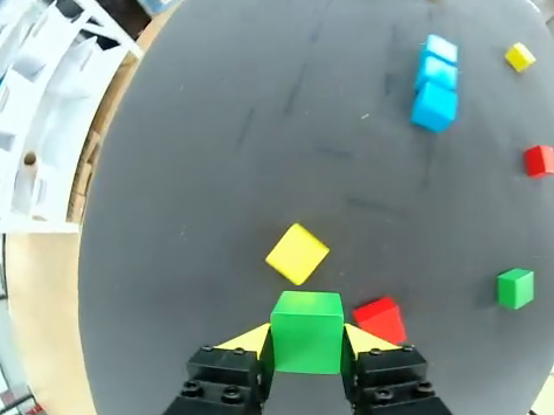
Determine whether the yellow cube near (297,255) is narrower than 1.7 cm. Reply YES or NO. NO
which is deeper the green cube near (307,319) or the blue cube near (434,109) the blue cube
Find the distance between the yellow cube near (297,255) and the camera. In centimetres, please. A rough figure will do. 17 cm
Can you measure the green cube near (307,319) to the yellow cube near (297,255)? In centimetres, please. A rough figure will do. 7 cm
